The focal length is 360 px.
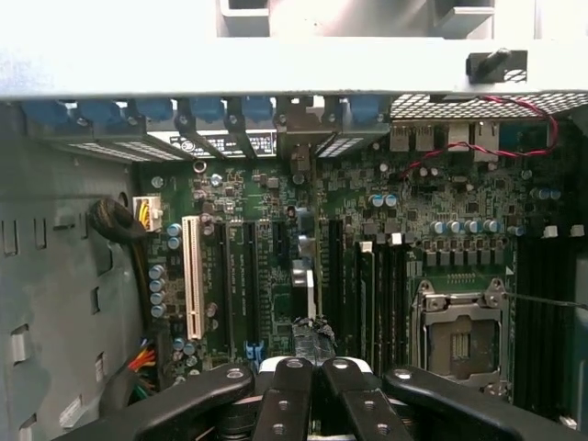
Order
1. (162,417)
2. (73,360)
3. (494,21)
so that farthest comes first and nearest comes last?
(494,21), (73,360), (162,417)

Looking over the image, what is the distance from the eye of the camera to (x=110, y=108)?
137mm

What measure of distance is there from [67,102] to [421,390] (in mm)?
163

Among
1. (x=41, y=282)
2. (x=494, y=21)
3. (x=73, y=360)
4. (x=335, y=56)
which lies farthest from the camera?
(x=494, y=21)

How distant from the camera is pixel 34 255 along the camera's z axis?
153 millimetres

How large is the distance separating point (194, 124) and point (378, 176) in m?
0.153

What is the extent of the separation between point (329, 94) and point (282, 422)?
91 mm

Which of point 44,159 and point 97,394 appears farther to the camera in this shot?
point 97,394

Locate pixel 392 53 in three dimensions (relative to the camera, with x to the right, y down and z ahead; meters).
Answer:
(0.030, -0.052, 0.110)

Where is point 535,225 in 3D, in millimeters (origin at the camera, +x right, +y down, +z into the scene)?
(182, 1, 269)

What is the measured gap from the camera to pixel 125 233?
20.2 cm

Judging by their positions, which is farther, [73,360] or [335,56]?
[73,360]

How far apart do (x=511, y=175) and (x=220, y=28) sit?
0.791 feet

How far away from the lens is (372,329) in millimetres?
245

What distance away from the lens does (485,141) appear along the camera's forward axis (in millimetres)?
235

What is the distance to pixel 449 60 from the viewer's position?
0.363 ft

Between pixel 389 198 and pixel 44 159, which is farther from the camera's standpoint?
pixel 389 198

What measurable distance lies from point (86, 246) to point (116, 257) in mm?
22

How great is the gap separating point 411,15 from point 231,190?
189 mm

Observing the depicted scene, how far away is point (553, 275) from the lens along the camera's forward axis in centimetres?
27.3

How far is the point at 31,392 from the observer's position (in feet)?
0.486

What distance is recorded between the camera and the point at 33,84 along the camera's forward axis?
0.349 feet

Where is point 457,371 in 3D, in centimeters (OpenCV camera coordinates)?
(12.5, 11.2, 27.4)
